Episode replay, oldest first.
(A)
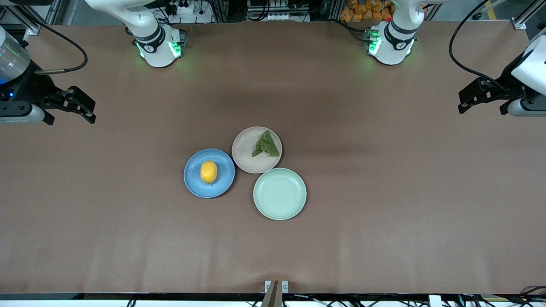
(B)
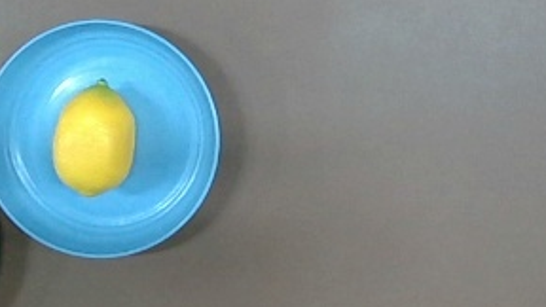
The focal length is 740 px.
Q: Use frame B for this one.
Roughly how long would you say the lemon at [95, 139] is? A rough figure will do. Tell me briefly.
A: At its longest, the lemon at [95, 139] measures roughly 9 centimeters.
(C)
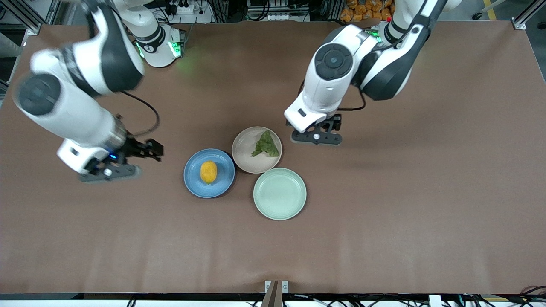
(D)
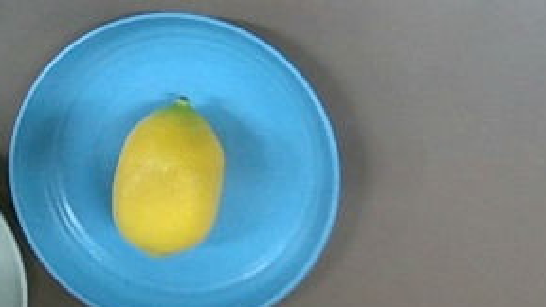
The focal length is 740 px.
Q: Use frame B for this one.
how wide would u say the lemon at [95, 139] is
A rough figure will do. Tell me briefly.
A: A gripper closing on the lemon at [95, 139] needs an opening of about 6 centimeters.
